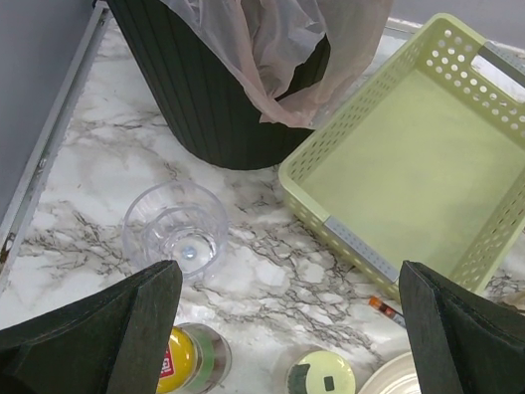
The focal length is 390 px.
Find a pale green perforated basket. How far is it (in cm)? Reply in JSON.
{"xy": [433, 167], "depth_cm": 47.0}
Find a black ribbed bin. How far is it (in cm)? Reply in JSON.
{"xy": [209, 102], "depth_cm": 31.0}
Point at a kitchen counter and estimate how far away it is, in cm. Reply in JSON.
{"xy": [85, 177], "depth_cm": 41.2}
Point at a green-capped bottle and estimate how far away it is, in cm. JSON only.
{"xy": [318, 384], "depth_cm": 27.4}
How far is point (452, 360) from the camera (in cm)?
9.6
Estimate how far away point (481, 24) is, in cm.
54.2
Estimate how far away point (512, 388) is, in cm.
6.9
